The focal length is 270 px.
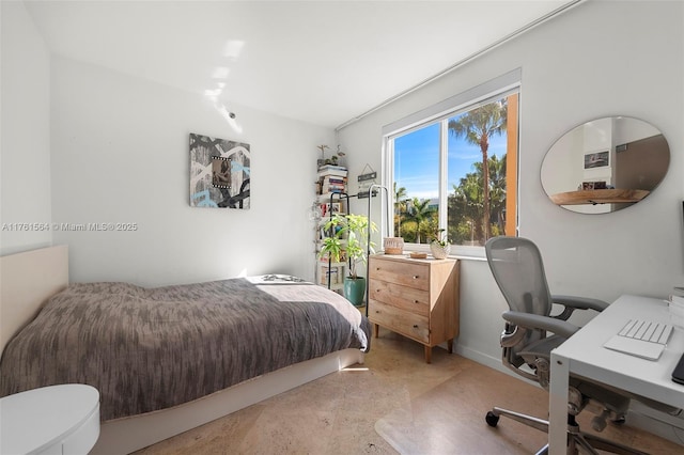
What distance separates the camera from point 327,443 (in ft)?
4.69

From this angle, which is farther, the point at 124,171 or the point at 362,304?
the point at 362,304

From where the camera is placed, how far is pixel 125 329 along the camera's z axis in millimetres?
1426

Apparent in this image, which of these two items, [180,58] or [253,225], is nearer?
[180,58]

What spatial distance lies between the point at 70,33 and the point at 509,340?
3541 millimetres

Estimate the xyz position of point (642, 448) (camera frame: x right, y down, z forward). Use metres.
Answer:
(1.54, 1.13, 1.39)

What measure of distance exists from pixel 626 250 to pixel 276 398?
7.66 ft

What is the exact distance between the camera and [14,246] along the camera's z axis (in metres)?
1.55

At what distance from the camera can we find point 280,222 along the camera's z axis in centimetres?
349

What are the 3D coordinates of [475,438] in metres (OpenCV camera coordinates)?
(0.72, 1.14, 1.47)

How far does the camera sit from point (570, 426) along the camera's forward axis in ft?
4.09

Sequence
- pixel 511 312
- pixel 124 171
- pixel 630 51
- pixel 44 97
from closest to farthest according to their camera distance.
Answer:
pixel 511 312
pixel 630 51
pixel 44 97
pixel 124 171

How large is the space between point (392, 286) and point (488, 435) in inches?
48.6

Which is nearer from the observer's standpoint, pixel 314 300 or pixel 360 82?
pixel 314 300

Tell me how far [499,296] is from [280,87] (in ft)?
9.15

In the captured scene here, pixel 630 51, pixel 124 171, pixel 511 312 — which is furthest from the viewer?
pixel 124 171

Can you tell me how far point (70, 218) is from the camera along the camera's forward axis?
234cm

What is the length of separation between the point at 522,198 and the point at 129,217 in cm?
342

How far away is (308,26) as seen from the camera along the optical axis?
1917 mm

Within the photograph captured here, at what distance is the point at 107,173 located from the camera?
2486mm

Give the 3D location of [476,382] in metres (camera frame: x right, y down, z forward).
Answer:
(0.98, 1.14, 1.99)

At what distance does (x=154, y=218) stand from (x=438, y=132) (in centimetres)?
296

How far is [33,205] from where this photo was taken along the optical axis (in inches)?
73.9
